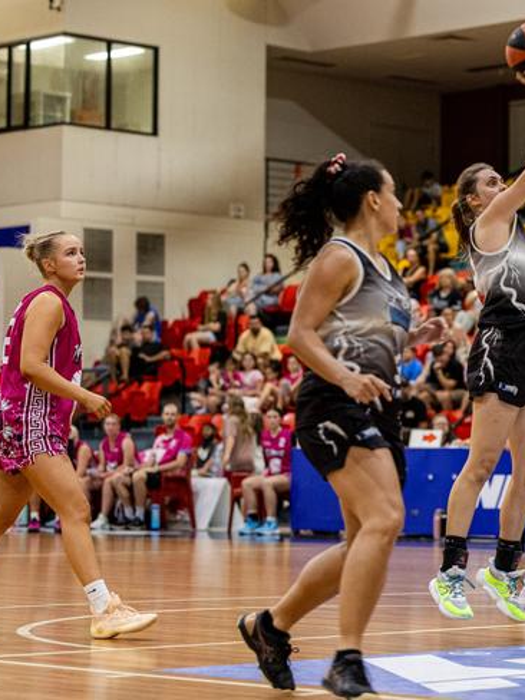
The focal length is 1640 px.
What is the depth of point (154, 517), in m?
19.97
